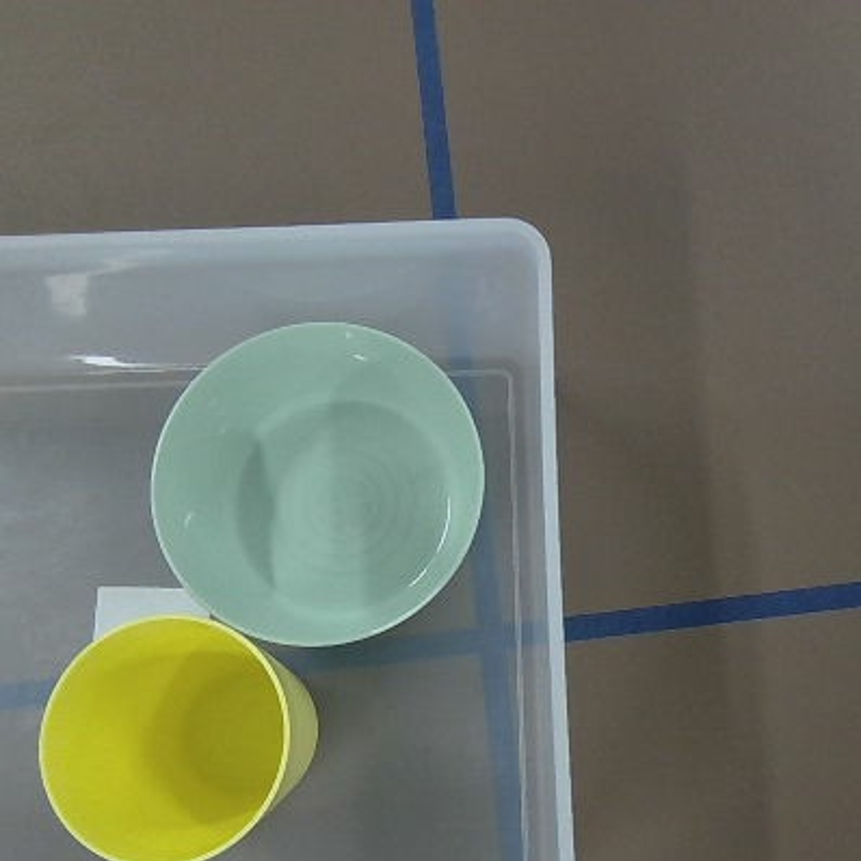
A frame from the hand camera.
The real width of the green bowl is roughly 123 millimetres.
The distance separating the green bowl at (316,483) and the yellow cup at (165,738) is roughly 113 millimetres.
The distance between the lens and the green bowl is 407 millimetres.
